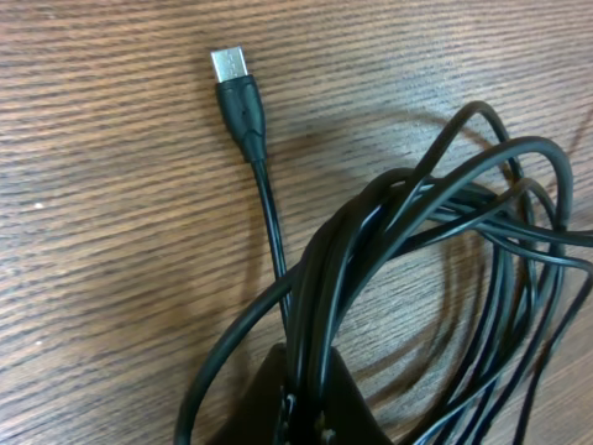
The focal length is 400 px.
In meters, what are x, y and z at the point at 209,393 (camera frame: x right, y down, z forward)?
(-0.025, 0.049, 0.116)

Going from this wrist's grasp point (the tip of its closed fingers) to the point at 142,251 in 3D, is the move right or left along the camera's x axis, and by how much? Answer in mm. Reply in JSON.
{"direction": "left", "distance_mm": 41}

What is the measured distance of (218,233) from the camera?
11.0 centimetres

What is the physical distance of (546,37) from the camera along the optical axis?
14.7cm

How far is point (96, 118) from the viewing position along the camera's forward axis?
0.310ft

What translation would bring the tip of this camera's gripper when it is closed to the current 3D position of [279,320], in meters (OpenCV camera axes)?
(-0.006, -0.004, 0.026)

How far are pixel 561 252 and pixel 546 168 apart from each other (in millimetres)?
35

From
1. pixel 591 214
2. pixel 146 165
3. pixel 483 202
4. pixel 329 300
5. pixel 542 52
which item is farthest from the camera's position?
pixel 591 214

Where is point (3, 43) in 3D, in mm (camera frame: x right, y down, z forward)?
(-62, -38, 86)

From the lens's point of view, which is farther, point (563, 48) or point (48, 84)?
point (563, 48)

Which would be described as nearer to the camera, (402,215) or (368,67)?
(402,215)

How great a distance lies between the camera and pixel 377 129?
0.12m

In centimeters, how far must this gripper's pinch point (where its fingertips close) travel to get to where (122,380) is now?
4.9

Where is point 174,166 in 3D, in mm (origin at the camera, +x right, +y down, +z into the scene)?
(-31, -14, 103)

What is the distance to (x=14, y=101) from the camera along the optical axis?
8.8cm

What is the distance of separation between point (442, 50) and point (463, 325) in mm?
100

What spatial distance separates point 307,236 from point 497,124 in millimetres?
79

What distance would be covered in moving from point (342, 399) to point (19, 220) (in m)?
0.08

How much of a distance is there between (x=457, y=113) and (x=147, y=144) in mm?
93

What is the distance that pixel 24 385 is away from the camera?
9.7 centimetres

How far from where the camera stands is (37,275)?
0.10 metres

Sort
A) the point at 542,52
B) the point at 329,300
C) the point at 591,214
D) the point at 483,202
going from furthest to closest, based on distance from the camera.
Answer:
the point at 591,214 → the point at 542,52 → the point at 483,202 → the point at 329,300

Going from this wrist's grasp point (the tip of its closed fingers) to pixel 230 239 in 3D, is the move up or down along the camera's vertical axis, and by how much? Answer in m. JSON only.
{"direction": "up", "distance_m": 0.029}

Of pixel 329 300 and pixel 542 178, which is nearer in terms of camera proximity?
pixel 329 300

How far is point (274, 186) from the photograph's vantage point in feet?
0.37

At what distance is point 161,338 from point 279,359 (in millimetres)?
41

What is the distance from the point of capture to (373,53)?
0.393 ft
